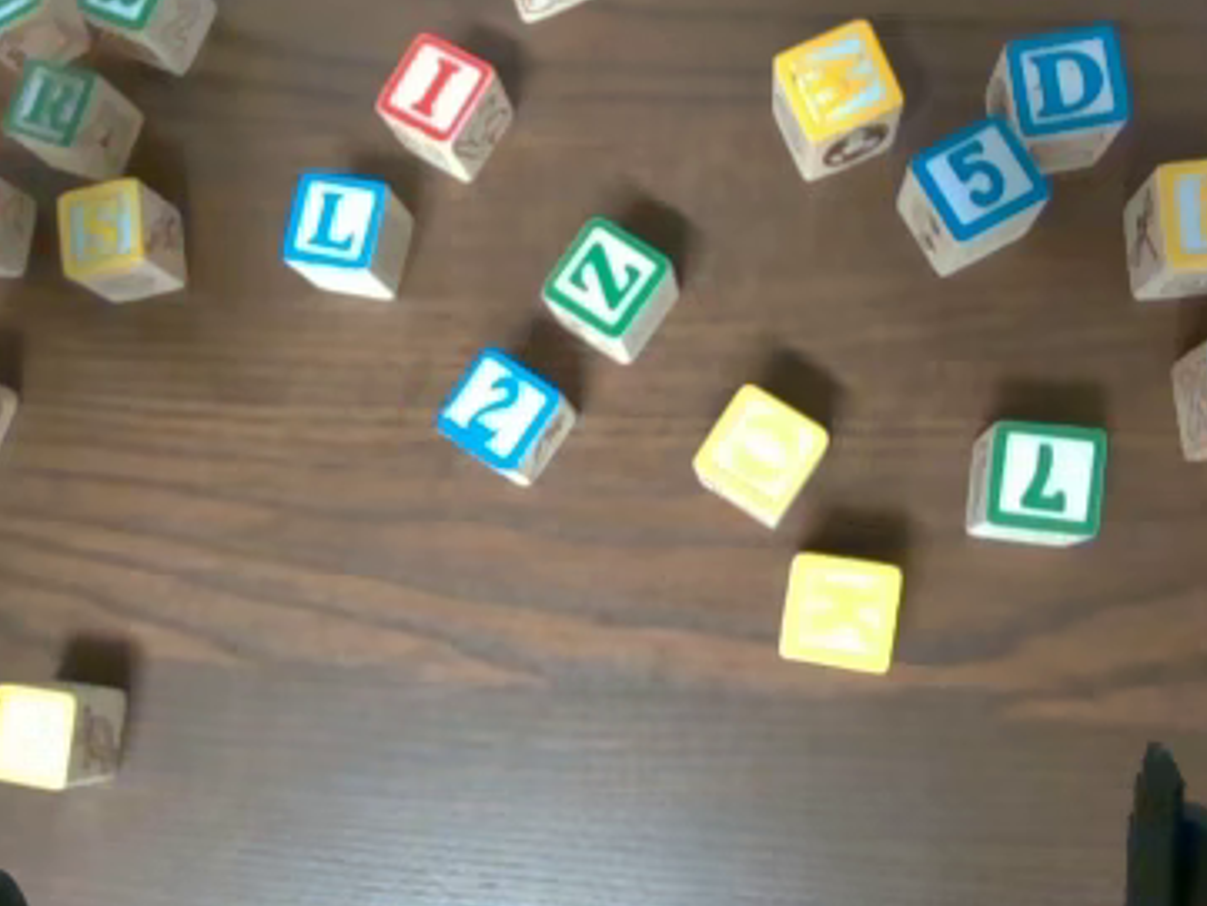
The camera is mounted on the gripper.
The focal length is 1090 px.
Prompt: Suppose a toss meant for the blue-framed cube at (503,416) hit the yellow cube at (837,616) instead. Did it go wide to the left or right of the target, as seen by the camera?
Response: right

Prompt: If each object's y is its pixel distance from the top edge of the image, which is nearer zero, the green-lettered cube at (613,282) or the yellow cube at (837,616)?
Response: the green-lettered cube

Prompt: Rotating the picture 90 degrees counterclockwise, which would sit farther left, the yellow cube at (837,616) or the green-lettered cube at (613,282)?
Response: the green-lettered cube

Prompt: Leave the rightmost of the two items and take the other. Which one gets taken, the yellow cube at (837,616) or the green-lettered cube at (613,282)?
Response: the green-lettered cube

